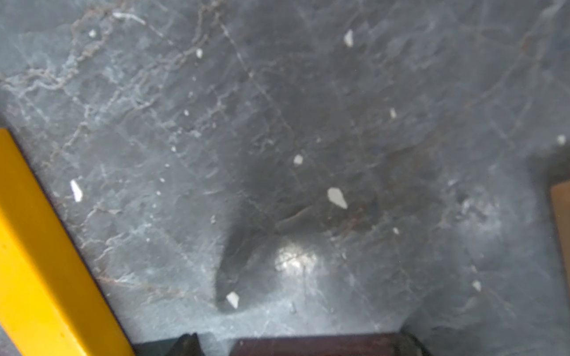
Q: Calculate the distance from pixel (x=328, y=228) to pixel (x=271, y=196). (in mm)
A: 19 mm
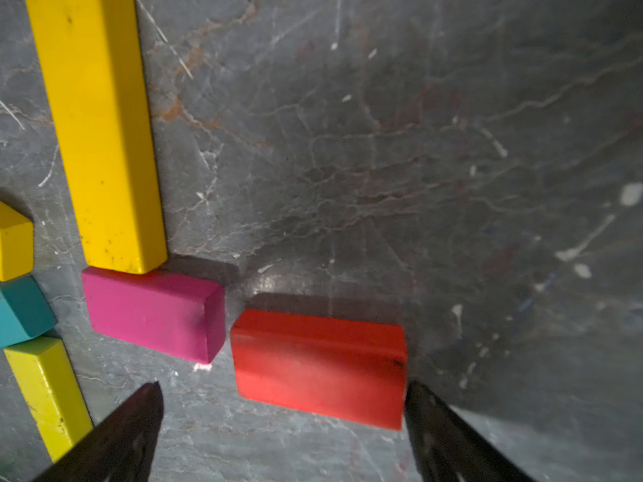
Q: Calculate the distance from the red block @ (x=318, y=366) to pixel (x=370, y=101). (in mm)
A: 79 mm
